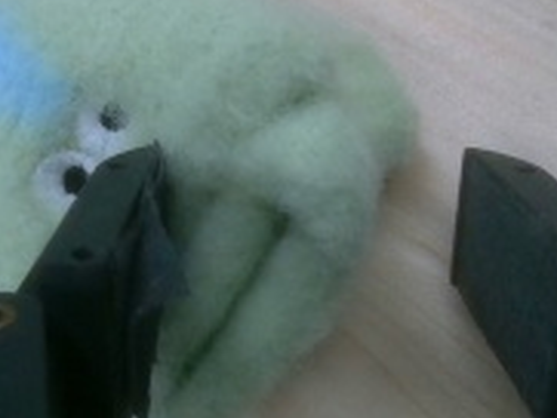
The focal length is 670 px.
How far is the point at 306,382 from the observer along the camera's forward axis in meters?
0.122

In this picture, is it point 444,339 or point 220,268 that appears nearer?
point 220,268

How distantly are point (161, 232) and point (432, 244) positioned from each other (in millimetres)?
57

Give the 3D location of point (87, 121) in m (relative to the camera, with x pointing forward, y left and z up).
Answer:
(0.091, 0.026, 0.012)

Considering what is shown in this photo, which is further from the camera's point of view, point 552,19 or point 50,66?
point 552,19

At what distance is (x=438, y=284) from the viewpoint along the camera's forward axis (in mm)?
120

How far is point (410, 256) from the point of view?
0.401ft

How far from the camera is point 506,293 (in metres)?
0.085

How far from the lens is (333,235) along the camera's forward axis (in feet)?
0.286

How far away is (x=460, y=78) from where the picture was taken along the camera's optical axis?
127 mm

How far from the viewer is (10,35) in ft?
0.350

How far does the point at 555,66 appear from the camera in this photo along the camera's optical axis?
0.402 ft

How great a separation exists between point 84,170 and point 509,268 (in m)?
0.057

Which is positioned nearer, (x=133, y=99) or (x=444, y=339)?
(x=133, y=99)

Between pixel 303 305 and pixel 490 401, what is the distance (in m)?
0.041

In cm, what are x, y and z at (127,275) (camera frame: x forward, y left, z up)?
(7.2, 1.6, -0.7)

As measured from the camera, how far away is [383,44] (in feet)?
0.439

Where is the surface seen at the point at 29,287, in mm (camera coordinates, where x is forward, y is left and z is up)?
(67, 25, -8)

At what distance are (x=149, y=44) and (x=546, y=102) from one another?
7.4 cm

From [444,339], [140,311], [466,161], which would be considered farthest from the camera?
[444,339]

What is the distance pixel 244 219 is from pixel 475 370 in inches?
2.03

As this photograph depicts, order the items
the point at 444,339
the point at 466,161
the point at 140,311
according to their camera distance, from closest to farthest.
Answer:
the point at 140,311 → the point at 466,161 → the point at 444,339

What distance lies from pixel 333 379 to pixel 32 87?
7.1 centimetres
